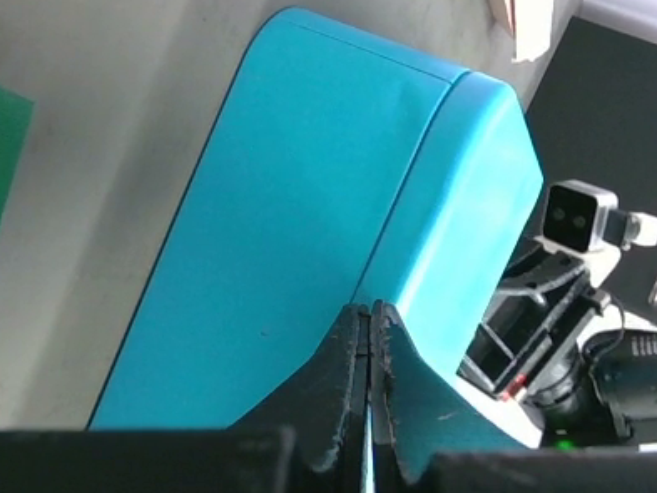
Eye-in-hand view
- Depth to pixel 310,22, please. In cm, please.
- Somewhere near 16.9 centimeters.
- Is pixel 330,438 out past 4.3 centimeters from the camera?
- Yes.
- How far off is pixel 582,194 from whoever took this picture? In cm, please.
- Roughly 42.6 centimeters.
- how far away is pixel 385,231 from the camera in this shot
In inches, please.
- Roughly 5.9 inches from the viewpoint.
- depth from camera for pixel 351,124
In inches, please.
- Pixel 351,124 sits about 6.1 inches away.
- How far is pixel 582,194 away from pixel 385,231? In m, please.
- Estimated: 0.318 meters.
